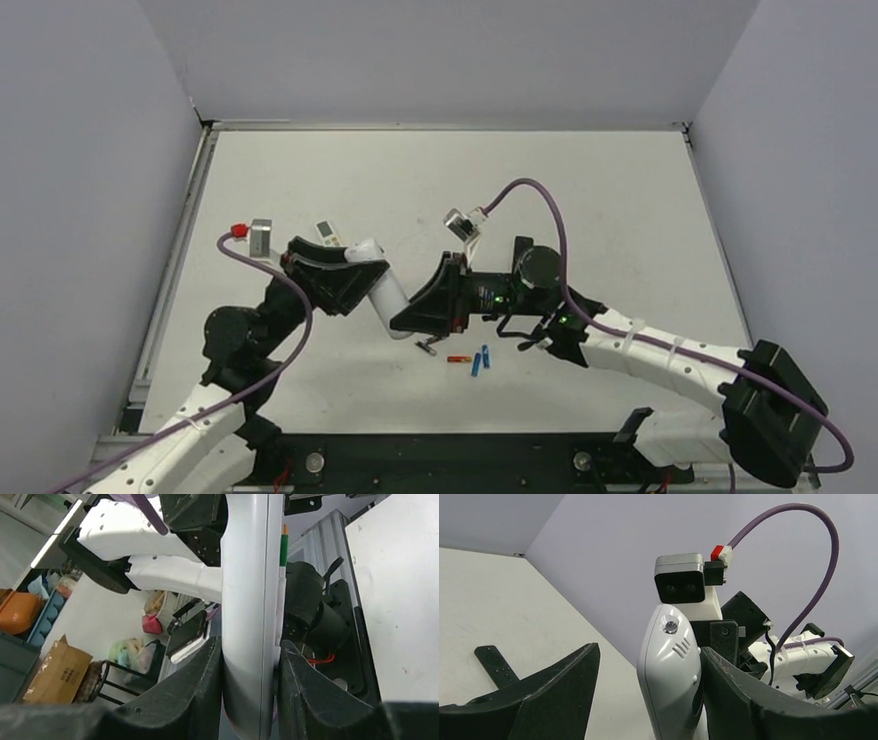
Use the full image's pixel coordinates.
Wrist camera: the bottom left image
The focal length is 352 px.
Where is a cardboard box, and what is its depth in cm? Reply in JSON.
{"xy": [49, 663], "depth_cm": 192.5}
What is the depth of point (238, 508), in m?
0.10
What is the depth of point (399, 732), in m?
0.03
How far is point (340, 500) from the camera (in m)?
0.67
